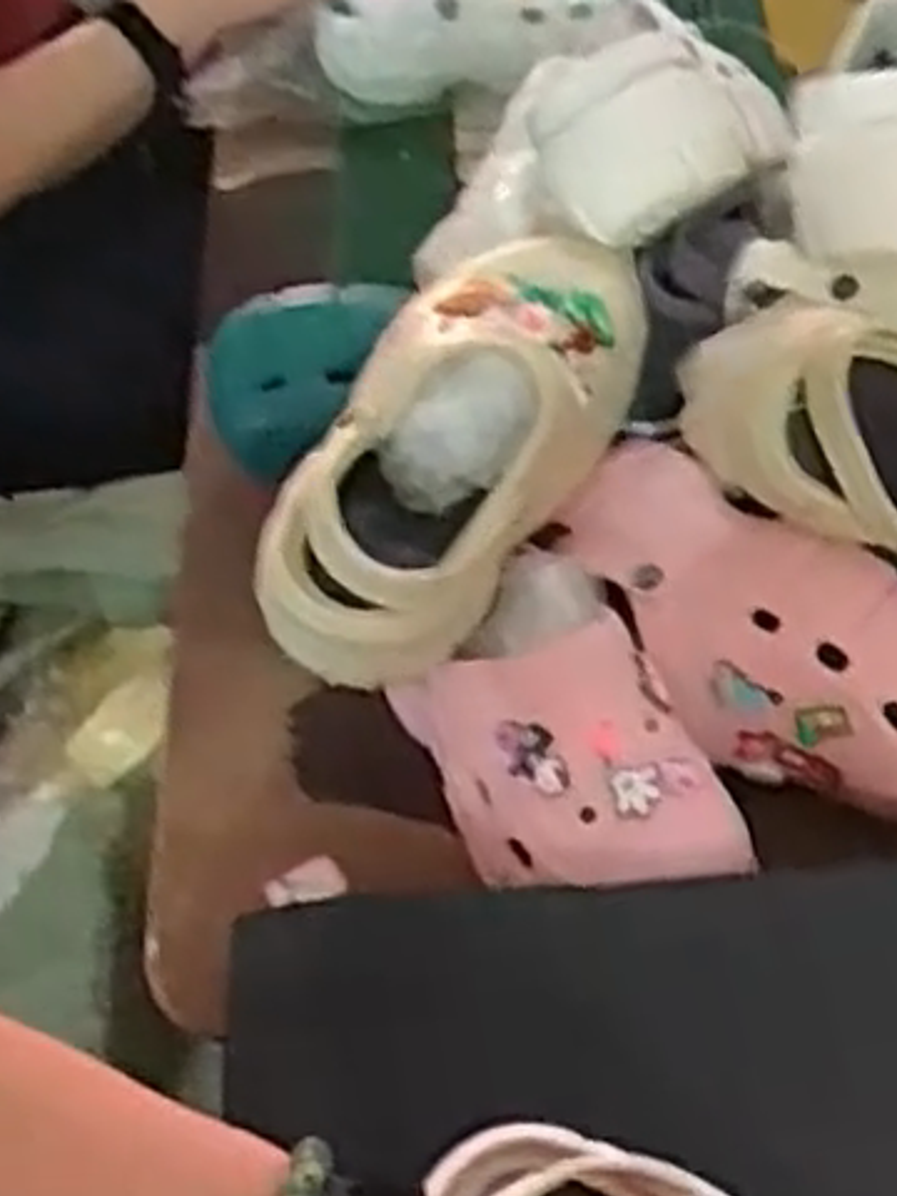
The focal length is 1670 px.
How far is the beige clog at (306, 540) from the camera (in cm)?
80.1
